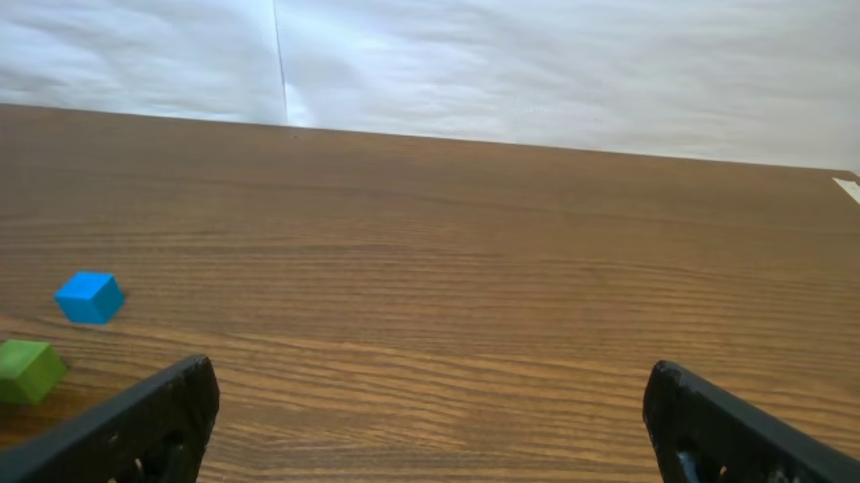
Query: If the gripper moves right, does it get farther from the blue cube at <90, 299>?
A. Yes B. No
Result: A
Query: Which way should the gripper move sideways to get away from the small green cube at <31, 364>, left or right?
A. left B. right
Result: B
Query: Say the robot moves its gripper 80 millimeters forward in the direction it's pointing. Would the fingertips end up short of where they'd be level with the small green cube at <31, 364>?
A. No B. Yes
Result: B
